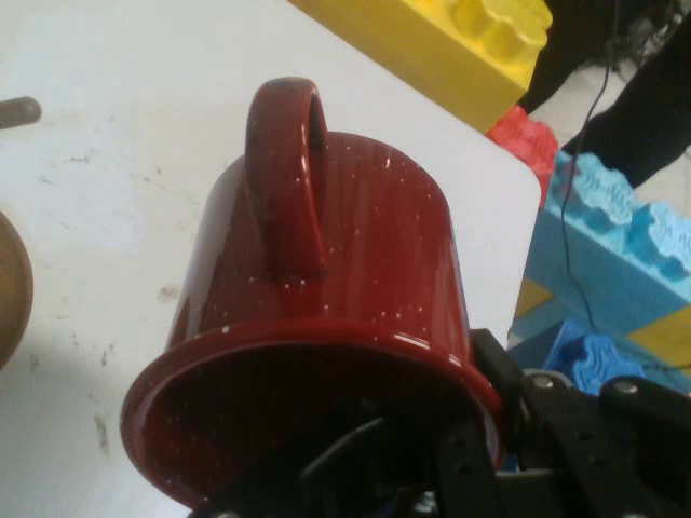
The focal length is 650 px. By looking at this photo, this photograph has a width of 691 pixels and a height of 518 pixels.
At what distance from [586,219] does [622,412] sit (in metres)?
0.838

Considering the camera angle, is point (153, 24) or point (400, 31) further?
point (400, 31)

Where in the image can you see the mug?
[324,355]

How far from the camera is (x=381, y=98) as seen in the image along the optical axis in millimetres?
562

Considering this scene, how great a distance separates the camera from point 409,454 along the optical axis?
0.428 ft

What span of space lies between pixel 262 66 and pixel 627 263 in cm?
62.9

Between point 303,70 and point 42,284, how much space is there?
0.274m

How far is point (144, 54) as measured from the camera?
1.551ft

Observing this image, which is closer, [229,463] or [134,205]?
[229,463]

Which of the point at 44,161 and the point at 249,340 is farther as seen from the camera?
the point at 44,161

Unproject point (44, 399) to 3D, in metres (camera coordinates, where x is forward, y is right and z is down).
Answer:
(0.342, -0.156, 0.074)

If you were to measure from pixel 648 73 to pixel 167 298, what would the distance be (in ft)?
2.542

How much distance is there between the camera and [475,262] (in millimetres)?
520

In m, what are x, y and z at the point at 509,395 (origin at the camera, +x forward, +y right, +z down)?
(0.144, 0.036, 0.030)

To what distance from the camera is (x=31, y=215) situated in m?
0.382

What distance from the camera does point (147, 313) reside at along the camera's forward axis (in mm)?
385

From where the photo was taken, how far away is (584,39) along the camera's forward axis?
85.1 centimetres

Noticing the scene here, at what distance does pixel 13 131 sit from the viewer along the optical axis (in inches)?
15.80
